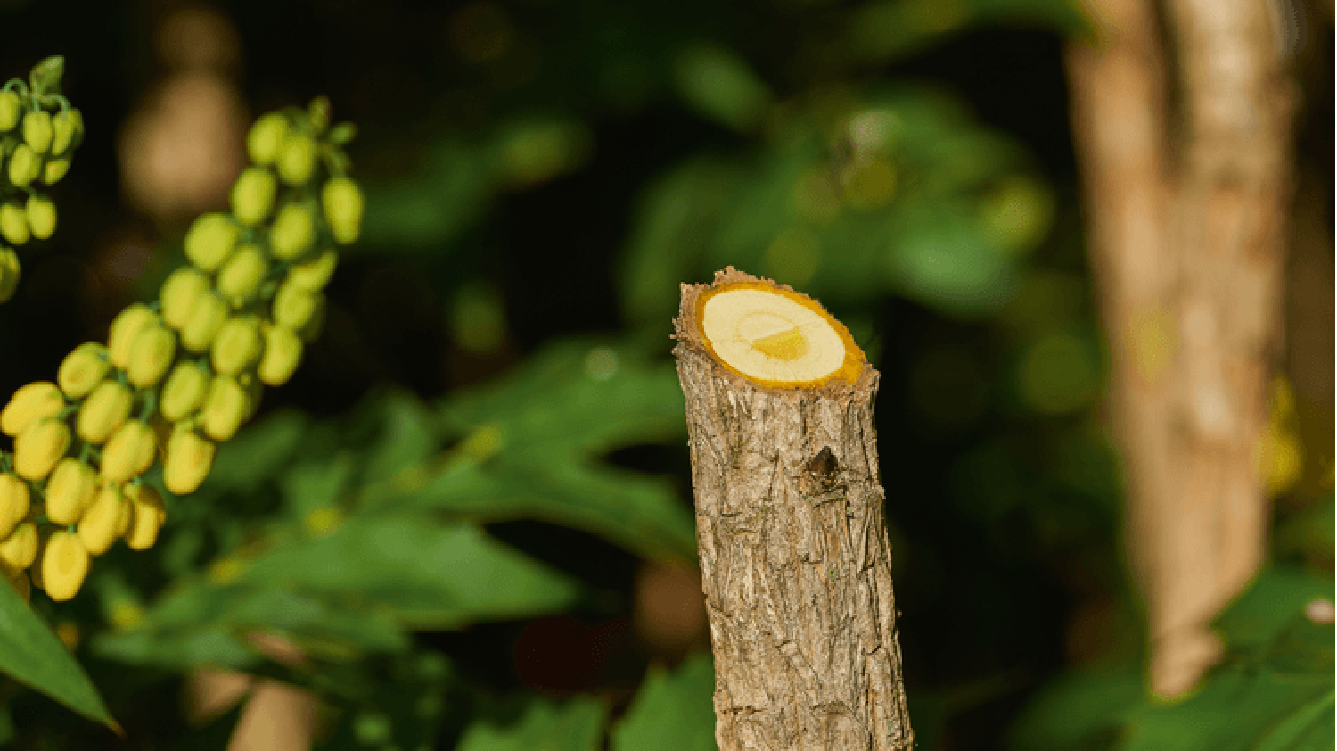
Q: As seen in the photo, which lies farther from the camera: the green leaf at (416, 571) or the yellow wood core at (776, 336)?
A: Comparing the yellow wood core at (776, 336) and the green leaf at (416, 571), the more distant object is the green leaf.
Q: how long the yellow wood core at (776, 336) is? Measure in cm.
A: From one end to the other, the yellow wood core at (776, 336) is roughly 2.0 cm.
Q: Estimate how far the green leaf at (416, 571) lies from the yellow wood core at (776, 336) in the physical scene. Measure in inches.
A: Straight-line distance, the yellow wood core at (776, 336) to the green leaf at (416, 571): 3.8 in.
